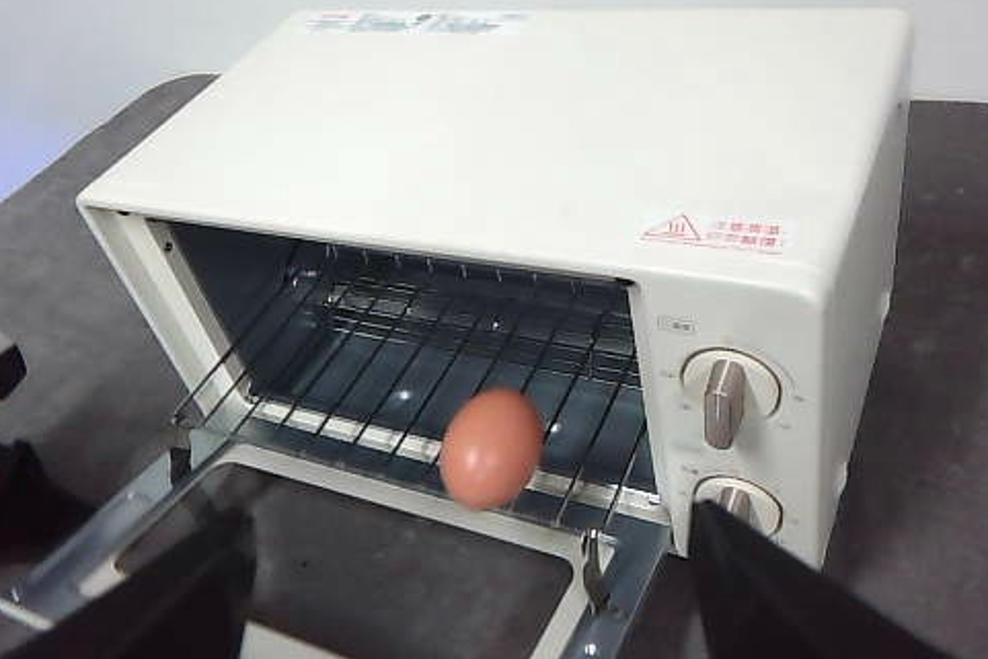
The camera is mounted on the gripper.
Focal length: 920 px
Tell me the width of the egg in the real world. No need to be exact.
roughly 41 millimeters

the depth at the toaster oven? No need to be exact.
roughly 354 millimeters

depth from camera for the egg
No need to be exact.
roughly 393 millimeters

I'm wondering how far the egg seen at (491, 436) is from the toaster oven seen at (621, 216). No need to be exact.
roughly 109 millimeters

